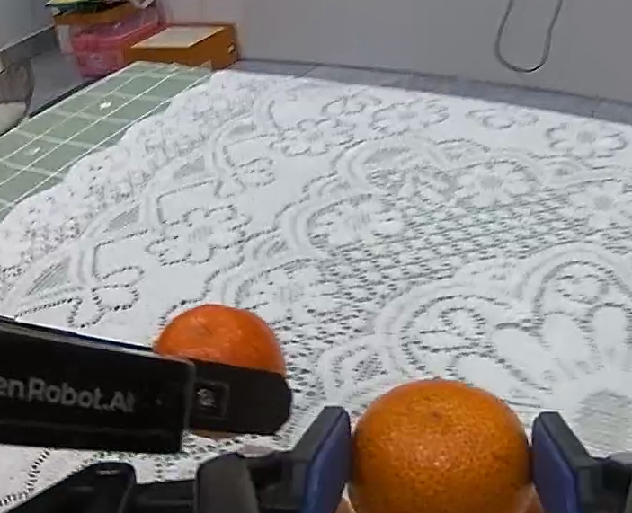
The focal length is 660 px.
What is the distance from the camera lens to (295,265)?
0.384m

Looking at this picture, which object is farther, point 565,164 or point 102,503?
point 565,164

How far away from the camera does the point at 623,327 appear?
299 millimetres

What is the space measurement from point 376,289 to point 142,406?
23.9cm

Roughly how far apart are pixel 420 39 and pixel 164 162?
1275 mm

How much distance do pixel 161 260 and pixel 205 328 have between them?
219 mm

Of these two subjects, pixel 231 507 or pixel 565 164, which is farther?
pixel 565 164

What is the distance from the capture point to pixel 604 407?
26.3 cm

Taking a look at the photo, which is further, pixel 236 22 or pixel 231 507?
pixel 236 22

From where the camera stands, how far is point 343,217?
0.419 meters

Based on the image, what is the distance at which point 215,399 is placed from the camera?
172 millimetres

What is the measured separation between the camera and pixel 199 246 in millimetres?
418

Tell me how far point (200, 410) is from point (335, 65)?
176.3 centimetres

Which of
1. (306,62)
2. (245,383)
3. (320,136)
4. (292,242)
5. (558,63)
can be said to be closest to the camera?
(245,383)

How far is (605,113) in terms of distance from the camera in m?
1.408

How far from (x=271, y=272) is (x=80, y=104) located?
1.384 feet

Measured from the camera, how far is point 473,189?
426mm

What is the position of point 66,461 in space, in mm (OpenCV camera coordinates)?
(-119, 93, 289)

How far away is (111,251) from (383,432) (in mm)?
331

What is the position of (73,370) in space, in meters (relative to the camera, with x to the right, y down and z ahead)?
(-0.045, 0.020, 0.116)

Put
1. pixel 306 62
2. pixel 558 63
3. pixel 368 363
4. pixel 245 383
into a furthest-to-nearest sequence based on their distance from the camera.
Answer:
pixel 306 62
pixel 558 63
pixel 368 363
pixel 245 383

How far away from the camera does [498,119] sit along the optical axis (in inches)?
19.94

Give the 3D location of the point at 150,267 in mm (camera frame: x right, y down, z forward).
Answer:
(-103, 6, 409)
